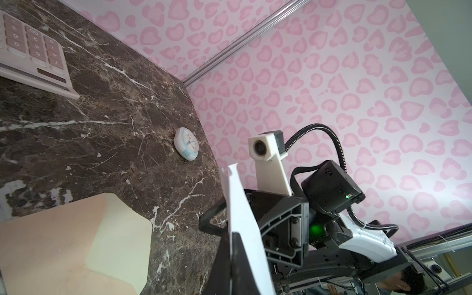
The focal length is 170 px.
<question>If I tell the robot to shift its gripper leftward in the camera frame, will that help it reach the peach envelope at pixel (51, 242)?
[A] no
[B] yes</question>
<answer>B</answer>
<question>A person stands in front of the camera, facing it. Which of their hands, right or left, is farther from the peach envelope at pixel (51, 242)?
[A] left
[B] right</question>
<answer>A</answer>
